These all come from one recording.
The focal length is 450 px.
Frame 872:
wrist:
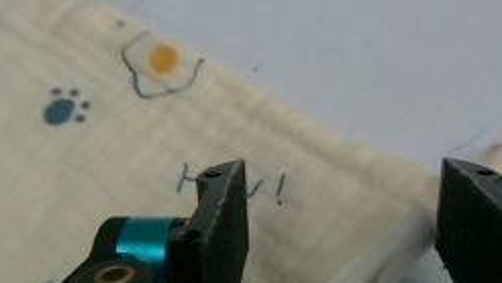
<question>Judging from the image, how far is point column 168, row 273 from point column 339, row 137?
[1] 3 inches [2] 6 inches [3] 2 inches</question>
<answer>[1] 3 inches</answer>
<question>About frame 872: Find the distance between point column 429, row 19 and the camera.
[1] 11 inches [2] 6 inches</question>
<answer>[2] 6 inches</answer>
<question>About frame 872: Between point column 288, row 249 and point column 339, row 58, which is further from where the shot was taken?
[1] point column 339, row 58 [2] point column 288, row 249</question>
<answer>[1] point column 339, row 58</answer>
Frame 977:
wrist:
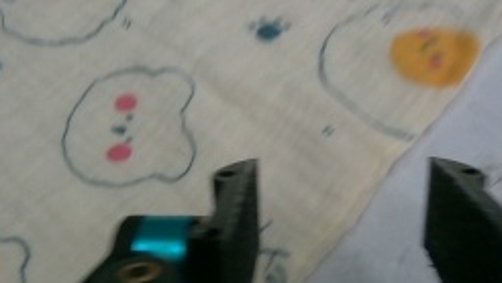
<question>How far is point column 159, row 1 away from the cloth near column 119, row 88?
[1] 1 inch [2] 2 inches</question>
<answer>[2] 2 inches</answer>
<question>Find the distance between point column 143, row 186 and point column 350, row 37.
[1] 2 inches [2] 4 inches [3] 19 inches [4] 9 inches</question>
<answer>[2] 4 inches</answer>
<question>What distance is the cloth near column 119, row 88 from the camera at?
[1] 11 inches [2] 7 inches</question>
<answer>[2] 7 inches</answer>
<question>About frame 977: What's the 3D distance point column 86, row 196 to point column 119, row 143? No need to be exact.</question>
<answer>1 inch.</answer>
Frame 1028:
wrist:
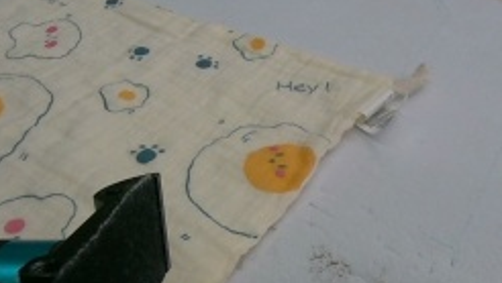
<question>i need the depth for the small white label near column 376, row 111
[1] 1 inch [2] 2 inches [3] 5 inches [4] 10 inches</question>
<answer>[4] 10 inches</answer>
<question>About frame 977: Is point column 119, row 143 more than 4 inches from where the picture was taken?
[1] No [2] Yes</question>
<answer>[2] Yes</answer>
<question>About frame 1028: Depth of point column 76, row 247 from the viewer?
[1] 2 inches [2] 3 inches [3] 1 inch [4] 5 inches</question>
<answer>[2] 3 inches</answer>
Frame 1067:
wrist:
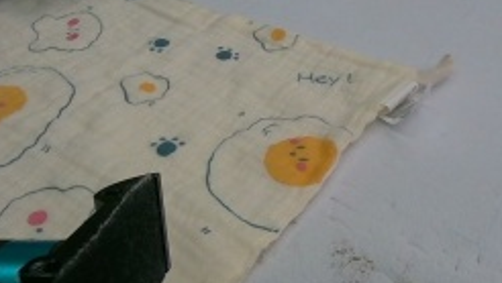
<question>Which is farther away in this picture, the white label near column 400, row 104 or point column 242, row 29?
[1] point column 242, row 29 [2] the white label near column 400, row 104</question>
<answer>[1] point column 242, row 29</answer>
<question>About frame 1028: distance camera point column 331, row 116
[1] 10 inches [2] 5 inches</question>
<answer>[1] 10 inches</answer>
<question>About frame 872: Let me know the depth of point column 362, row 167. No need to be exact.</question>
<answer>5 inches.</answer>
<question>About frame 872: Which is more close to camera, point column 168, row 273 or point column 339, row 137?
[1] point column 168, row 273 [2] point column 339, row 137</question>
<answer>[1] point column 168, row 273</answer>
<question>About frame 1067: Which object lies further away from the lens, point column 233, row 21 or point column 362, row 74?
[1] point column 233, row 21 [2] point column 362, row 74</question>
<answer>[1] point column 233, row 21</answer>
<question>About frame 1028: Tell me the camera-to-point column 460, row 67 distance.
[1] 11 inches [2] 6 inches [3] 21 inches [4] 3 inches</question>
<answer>[1] 11 inches</answer>
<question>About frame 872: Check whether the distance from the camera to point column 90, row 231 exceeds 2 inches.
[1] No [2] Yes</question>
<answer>[2] Yes</answer>
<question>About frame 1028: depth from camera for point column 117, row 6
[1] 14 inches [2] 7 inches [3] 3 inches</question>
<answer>[1] 14 inches</answer>
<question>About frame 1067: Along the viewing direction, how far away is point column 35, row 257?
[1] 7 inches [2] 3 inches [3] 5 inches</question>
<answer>[2] 3 inches</answer>
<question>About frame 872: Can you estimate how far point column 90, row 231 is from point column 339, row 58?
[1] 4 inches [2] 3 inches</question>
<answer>[1] 4 inches</answer>
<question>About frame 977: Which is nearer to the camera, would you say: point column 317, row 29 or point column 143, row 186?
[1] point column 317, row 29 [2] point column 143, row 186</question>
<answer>[2] point column 143, row 186</answer>
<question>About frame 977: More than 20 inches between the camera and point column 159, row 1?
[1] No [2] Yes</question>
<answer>[1] No</answer>
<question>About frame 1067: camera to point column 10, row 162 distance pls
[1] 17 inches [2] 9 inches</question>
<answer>[2] 9 inches</answer>
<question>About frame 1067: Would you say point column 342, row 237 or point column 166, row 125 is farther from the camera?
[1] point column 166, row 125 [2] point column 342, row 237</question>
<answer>[1] point column 166, row 125</answer>
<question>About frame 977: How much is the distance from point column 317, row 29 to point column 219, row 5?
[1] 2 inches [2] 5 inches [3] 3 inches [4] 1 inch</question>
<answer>[1] 2 inches</answer>
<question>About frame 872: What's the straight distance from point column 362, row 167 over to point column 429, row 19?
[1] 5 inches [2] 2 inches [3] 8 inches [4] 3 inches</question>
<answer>[4] 3 inches</answer>
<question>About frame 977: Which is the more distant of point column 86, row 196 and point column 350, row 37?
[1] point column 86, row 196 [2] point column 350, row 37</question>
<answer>[2] point column 350, row 37</answer>
